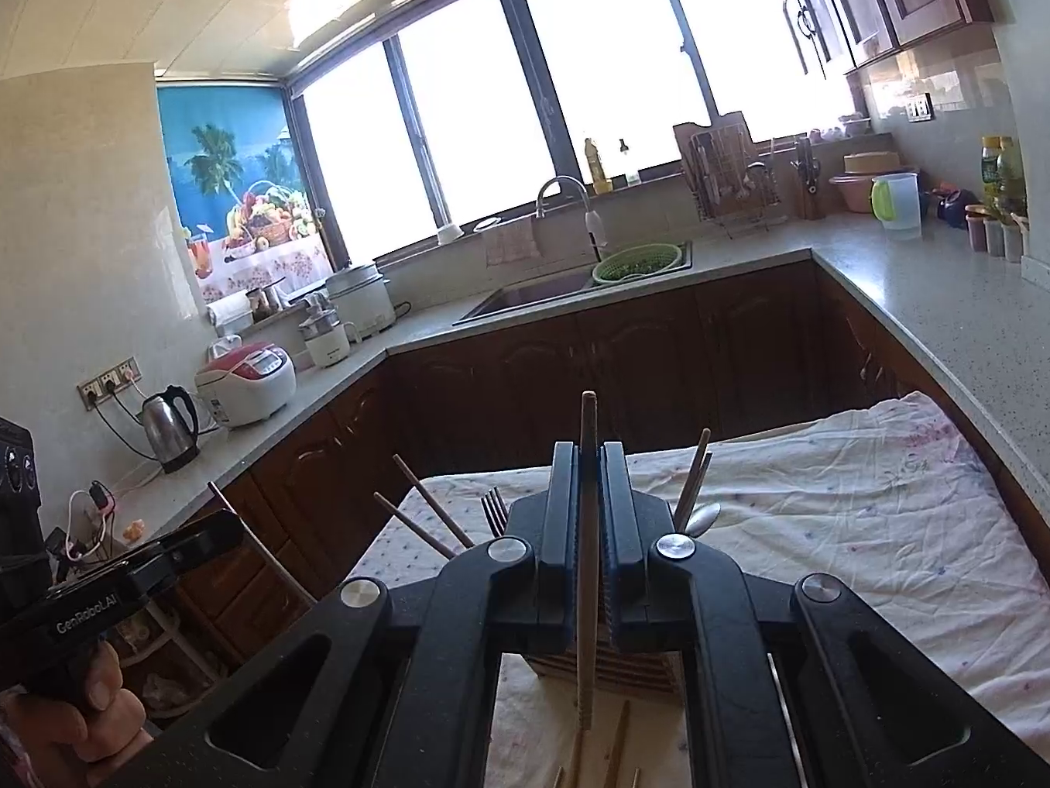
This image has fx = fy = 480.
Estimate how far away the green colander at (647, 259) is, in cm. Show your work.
Physical size ≈ 30.0 cm
Opposite edges: (592, 273), (681, 252)
Size in pixels = sqrt((681 - 592)^2 + (273 - 252)^2) = 91 px
Depth = focal length * physical size / size in pixels = 480 * 30.0 / 91 = 158.2 cm
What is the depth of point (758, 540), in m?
0.422
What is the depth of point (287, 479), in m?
1.073
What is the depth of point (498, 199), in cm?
210.0
